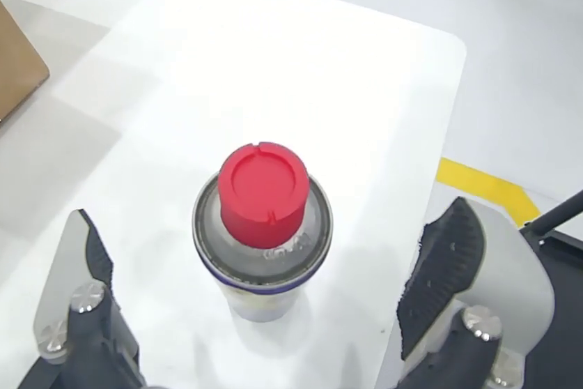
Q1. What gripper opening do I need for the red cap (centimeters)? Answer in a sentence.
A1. From the image, the width of the red cap is estimated at 2.9 cm.

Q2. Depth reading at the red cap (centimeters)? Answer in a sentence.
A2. In this image, the depth of the red cap is roughly 11.2 cm.

